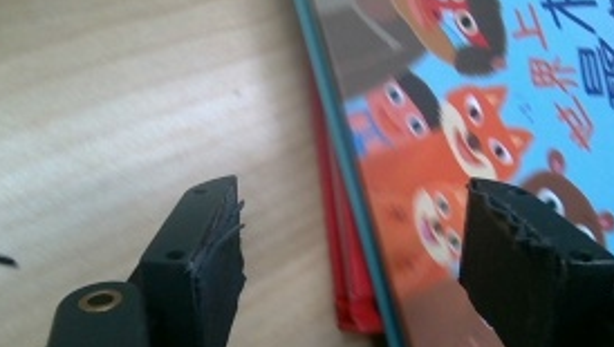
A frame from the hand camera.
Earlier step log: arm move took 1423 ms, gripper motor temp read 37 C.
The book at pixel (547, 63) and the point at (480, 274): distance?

3.9 inches

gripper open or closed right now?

Open.

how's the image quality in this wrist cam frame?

It's low-res and soft, with noticeable blur.

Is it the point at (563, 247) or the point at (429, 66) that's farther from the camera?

the point at (429, 66)

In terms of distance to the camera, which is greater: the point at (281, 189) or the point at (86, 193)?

the point at (281, 189)

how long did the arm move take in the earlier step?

1423 ms

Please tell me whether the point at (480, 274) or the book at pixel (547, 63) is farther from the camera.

the book at pixel (547, 63)

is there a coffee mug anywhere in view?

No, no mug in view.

